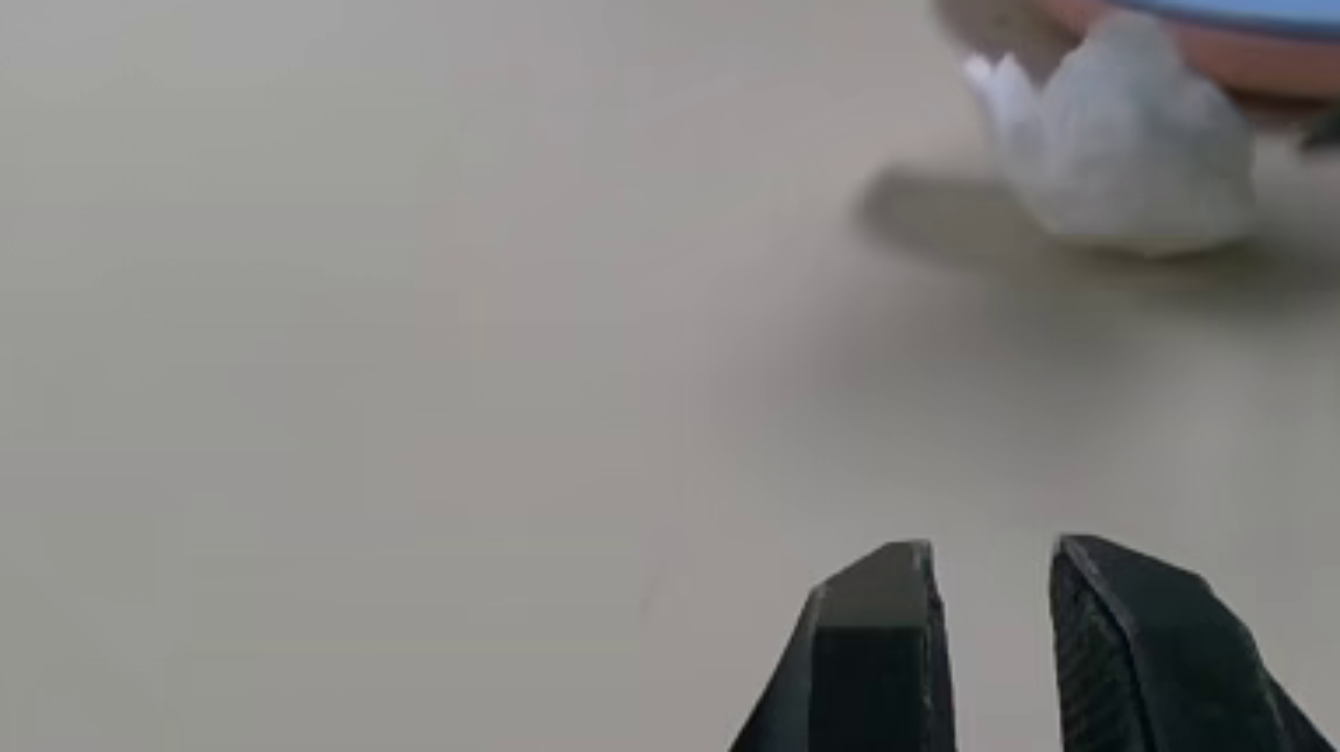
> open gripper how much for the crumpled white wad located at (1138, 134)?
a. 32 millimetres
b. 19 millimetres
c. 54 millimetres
c
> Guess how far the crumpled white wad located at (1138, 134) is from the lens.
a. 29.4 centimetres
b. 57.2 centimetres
a
